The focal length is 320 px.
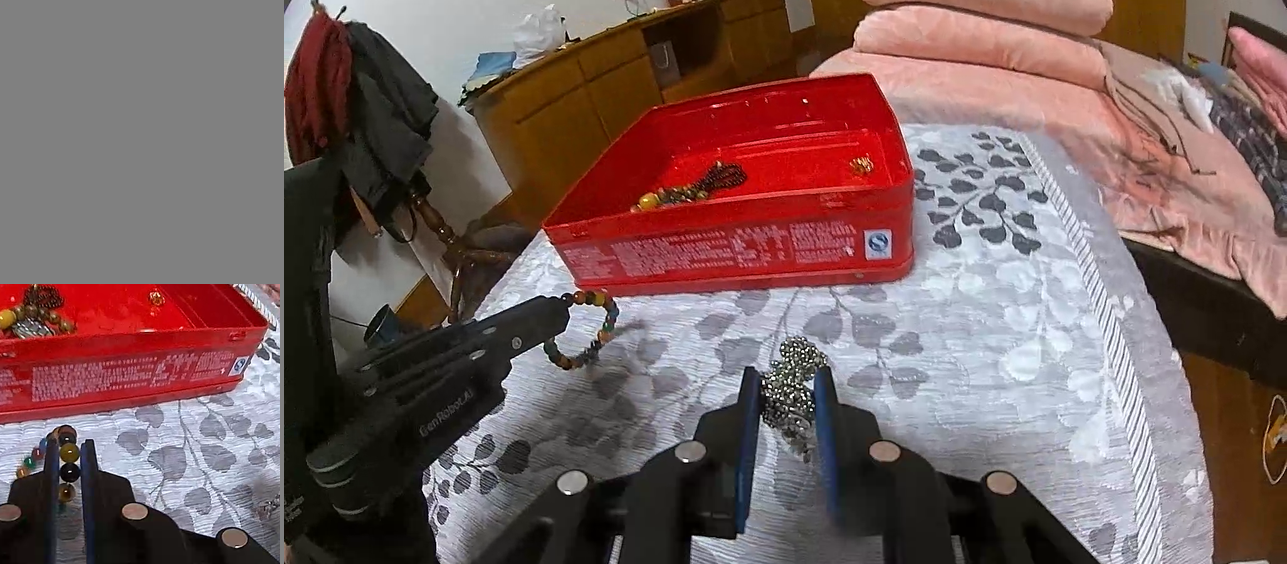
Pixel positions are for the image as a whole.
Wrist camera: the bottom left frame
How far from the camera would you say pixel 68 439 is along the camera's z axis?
0.135 metres

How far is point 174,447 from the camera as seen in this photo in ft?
0.736

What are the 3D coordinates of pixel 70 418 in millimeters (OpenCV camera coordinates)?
(-47, -3, 216)

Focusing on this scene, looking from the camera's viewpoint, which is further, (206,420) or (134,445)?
(206,420)

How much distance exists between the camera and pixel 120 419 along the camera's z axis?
0.743ft

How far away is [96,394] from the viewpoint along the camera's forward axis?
8.19 inches

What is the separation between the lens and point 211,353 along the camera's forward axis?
0.738 ft

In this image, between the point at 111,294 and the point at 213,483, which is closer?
the point at 213,483

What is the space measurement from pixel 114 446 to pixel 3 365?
3.49 inches

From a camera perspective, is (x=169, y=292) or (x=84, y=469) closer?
(x=84, y=469)

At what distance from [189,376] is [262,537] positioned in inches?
4.96

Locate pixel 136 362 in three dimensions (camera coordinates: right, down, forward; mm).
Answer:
(-2, -38, 198)

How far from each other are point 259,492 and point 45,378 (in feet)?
0.540

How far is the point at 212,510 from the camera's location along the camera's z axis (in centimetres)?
20.1

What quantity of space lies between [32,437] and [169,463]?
91mm

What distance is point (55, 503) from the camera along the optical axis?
9.0cm

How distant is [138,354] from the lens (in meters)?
0.194

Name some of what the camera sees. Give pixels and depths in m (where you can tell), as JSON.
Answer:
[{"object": "red tin box", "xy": [90, 376], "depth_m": 0.192}, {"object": "multicoloured bead bracelet", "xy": [66, 461]}]
